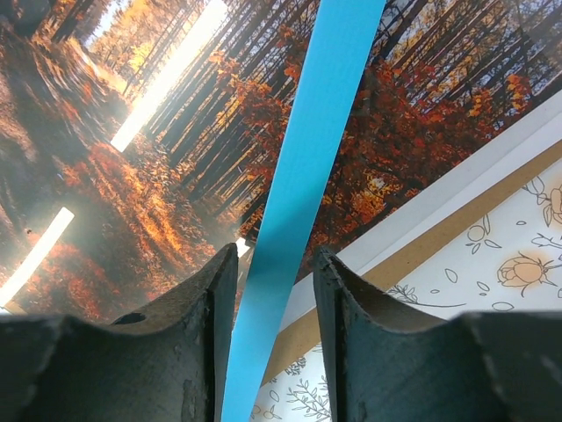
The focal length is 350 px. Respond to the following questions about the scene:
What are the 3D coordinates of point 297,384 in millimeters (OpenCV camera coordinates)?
(10, 100, 198)

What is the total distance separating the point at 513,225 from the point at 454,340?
0.145 metres

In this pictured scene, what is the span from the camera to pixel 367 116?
0.452 feet

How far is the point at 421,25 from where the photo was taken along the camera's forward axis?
0.124m

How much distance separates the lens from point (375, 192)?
0.148 metres

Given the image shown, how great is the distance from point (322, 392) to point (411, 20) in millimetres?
191

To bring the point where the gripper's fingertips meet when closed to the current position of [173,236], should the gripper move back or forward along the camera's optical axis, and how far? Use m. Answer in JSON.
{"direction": "forward", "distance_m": 0.019}

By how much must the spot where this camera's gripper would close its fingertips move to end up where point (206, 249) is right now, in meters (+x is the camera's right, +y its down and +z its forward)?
(-0.034, 0.000, 0.019)

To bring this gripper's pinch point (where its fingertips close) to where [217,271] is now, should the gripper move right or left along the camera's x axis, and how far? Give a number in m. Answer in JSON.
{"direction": "left", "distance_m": 0.018}

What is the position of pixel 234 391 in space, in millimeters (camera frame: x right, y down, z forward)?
(-22, 90, 171)

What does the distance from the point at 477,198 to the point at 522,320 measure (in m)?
0.126

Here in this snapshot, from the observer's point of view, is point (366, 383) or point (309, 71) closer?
point (366, 383)

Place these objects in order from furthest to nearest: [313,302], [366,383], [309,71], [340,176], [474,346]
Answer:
[313,302] → [340,176] → [309,71] → [366,383] → [474,346]

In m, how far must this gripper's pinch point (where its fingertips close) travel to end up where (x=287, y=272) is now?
0.011

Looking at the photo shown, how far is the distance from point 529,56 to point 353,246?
98 mm

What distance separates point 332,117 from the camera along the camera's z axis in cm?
11.8

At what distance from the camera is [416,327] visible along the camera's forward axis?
0.211ft

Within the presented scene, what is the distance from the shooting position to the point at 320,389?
19.8 cm

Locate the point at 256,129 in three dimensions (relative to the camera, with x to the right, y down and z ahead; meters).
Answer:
(-0.010, -0.035, 0.145)

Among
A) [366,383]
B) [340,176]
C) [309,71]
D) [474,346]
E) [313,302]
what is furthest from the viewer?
[313,302]

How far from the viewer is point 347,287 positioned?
0.311 feet

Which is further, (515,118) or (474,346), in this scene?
(515,118)

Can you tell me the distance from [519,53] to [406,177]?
2.30 inches

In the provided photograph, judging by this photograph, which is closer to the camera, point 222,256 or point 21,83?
point 222,256

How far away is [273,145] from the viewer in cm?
14.7

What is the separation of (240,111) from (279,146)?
0.072ft

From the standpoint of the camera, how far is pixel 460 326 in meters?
0.035
